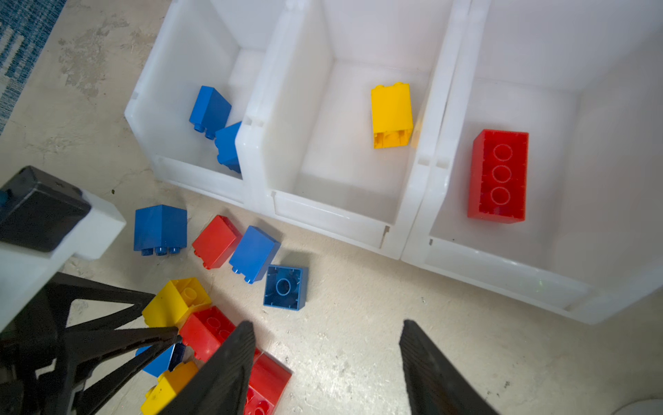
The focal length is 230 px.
How far must the jaws travel forward to reach the level of the small red brick?
=> In the pointing direction, the distance still to close between the jaws and the small red brick is 5.1 in.
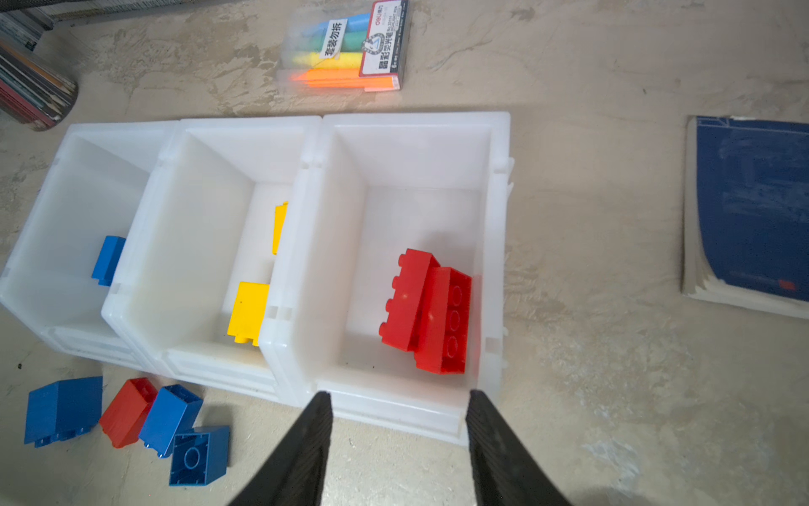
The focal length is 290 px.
How far must the jaws travel forward to reach the level of the smooth white bin located at (416, 153)?
=> In the pointing direction, the distance still to close between the jaws and the smooth white bin located at (416, 153) is 5.7 in.
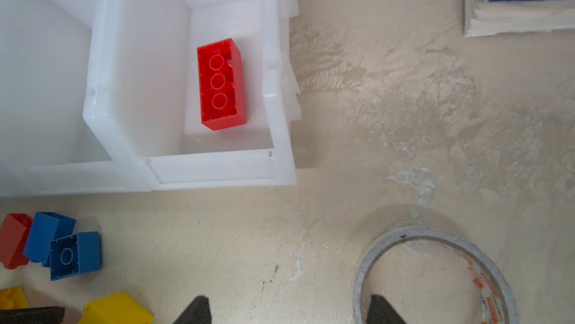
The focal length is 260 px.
How far must the jaws travel forward to reach the level of the tape roll located at (498, 323)?
=> In the pointing direction, the distance still to close between the jaws and the tape roll located at (498, 323) is 1.3 in.
